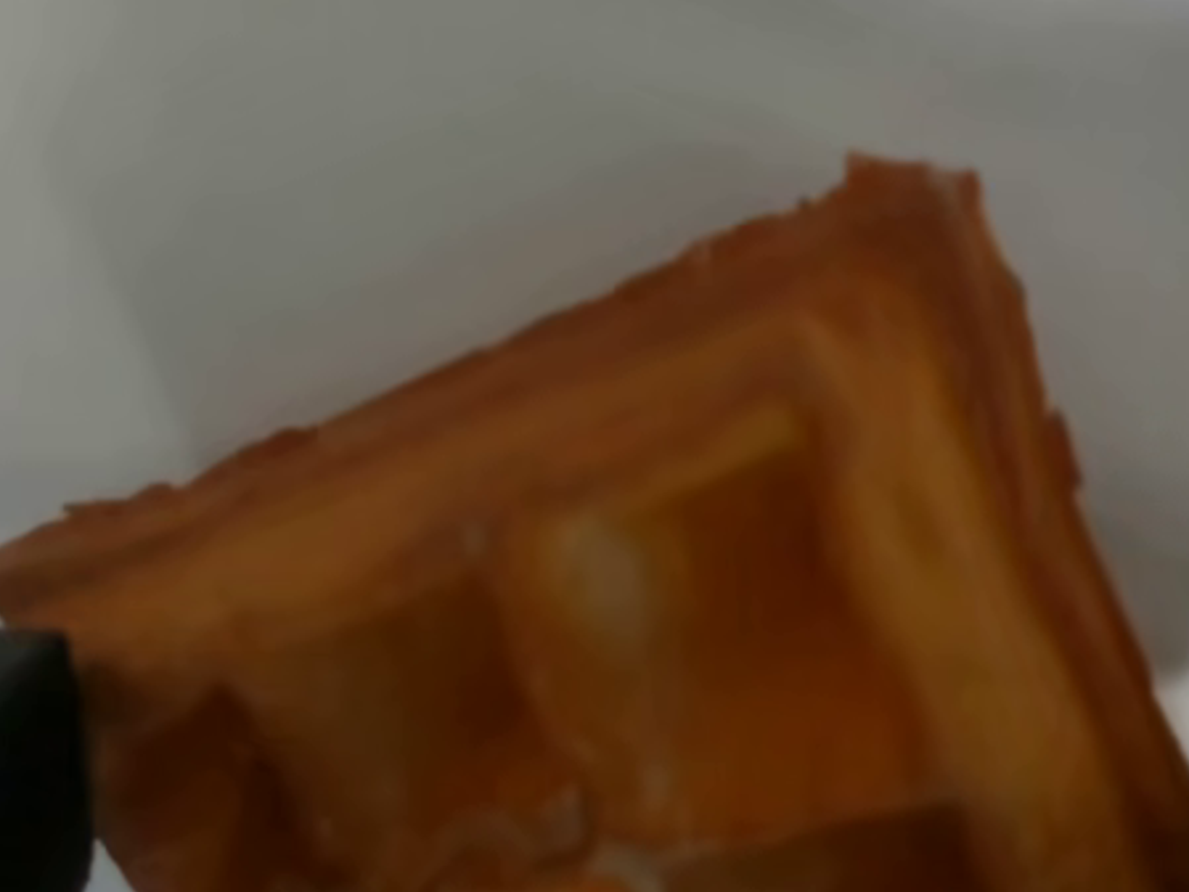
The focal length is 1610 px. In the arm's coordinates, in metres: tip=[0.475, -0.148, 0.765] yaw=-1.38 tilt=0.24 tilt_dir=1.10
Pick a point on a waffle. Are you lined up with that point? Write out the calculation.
Waffle: at (668, 594)
Going straight down, the gripper lands at: (653, 755)
Offset right in the picture: about 0.003 m
Offset up in the picture: about 0.019 m
Picture right, in the arm's axes = (cos(yaw), sin(yaw)) = (cos(-1.38), sin(-1.38)) = (0.190, -0.982)
Picture up, in the arm's axes = (-sin(yaw), cos(yaw)) = (0.982, 0.190)
Move = offset right * picture right + offset up * picture up = 0.003 * (0.190, -0.982) + 0.019 * (0.982, 0.190) = (0.019, 0.001) m
Target = tip + move = (0.475, -0.148) + (0.019, 0.001) = (0.494, -0.147) m
Length of the move = sqrt(0.019^2 + 0.001^2) = 0.019 m
Lined up (within 0.02 m)? 0.019 < 0.02, so yes
